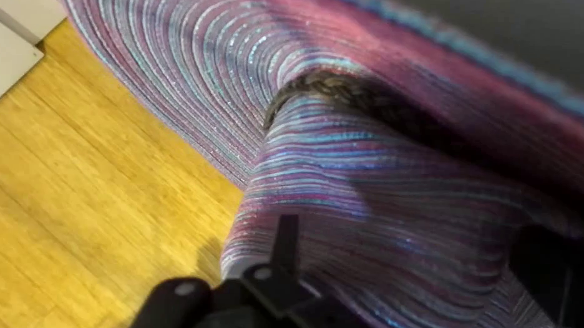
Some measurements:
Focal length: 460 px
Q: which of point (46, 33) and point (236, 38) does the camera see from farther away
(A) point (236, 38) (B) point (46, 33)
A: (B)
Q: Please give distance of point (59, 126) from point (5, 207).
(A) 0.10 m (B) 0.06 m (C) 0.16 m (D) 0.27 m
A: (D)
Q: How far is point (126, 219) from where the picture was taken?
(A) 2.50 m (B) 1.34 m (C) 0.72 m (D) 0.39 m
A: (B)
Q: depth of point (5, 207)
(A) 2.45 m (B) 4.42 m (C) 1.35 m
A: (C)
Q: What's the distance from my viewpoint to point (27, 277)?
(A) 4.31 m (B) 0.73 m (C) 2.39 m (D) 1.32 m
A: (D)
Q: Compute the depth of point (59, 126) in camera coordinates.
(A) 0.39 m (B) 0.73 m (C) 1.39 m
A: (C)
